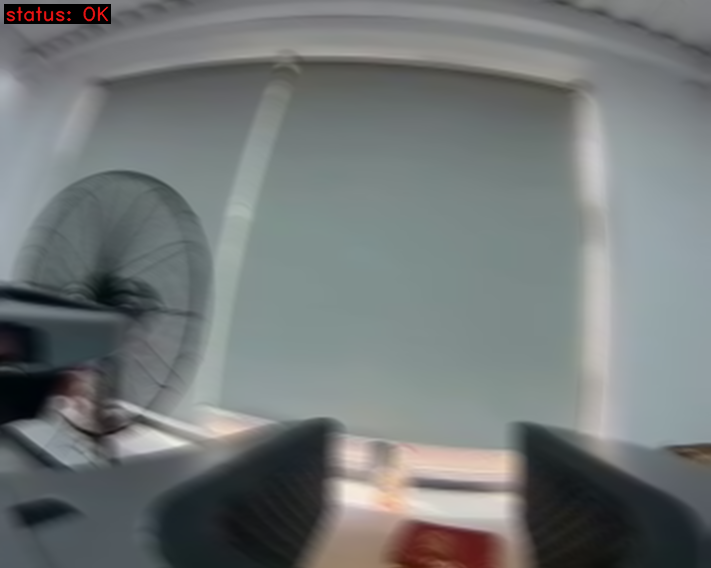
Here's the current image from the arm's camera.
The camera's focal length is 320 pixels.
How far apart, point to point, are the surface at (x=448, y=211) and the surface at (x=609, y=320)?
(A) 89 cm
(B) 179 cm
A
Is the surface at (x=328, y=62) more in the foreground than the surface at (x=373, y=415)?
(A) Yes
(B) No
B
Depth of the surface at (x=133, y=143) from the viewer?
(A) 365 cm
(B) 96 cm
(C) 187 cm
C
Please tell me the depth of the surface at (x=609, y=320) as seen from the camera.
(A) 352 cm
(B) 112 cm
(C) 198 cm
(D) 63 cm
B
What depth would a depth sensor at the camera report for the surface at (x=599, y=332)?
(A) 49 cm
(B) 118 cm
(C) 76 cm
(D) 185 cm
B
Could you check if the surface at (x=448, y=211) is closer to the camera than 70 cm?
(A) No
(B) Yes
A
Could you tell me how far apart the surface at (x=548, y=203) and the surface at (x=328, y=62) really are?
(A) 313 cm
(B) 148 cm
B
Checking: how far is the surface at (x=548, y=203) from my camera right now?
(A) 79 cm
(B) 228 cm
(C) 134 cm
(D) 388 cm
C
